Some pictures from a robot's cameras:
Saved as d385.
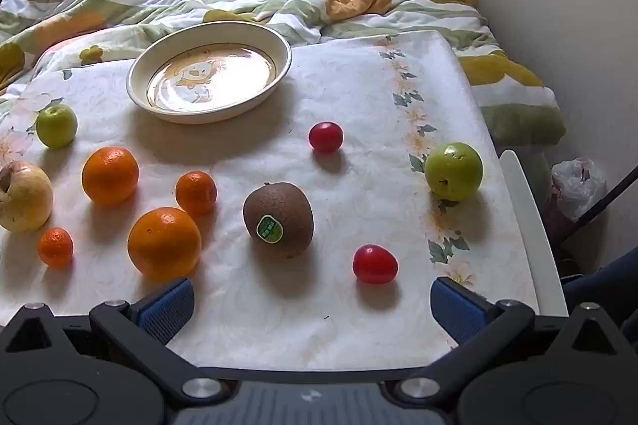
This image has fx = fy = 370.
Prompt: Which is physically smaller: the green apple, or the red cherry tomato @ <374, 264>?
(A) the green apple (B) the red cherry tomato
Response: (B)

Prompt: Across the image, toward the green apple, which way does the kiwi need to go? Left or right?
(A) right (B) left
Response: (A)

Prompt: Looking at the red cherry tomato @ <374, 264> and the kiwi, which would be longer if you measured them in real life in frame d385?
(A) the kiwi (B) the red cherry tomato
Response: (A)

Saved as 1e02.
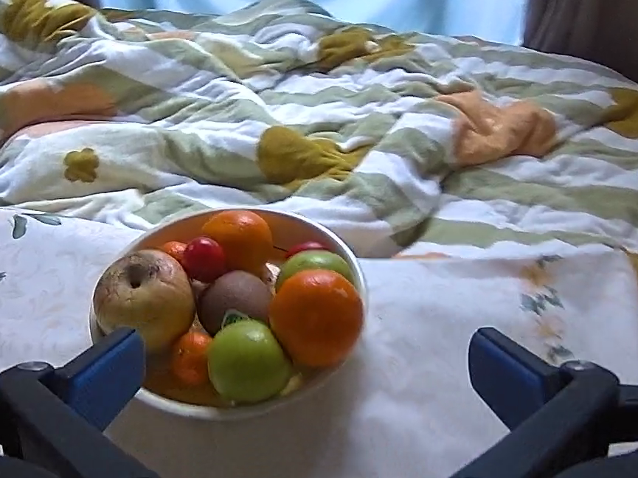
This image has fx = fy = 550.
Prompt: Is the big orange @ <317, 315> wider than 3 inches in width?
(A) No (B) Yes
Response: (A)

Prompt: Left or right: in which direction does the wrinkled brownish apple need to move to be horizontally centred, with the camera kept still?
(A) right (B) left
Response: (A)

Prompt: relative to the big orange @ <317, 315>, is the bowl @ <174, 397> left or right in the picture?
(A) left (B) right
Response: (A)

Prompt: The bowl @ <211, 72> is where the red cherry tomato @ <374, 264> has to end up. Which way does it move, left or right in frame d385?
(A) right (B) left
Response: (B)

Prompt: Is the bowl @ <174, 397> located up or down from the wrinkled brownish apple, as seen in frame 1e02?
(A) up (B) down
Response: (B)

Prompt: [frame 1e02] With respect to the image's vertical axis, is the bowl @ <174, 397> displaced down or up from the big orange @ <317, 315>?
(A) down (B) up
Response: (A)

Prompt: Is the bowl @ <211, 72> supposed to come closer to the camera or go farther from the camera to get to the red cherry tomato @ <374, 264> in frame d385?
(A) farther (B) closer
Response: (B)

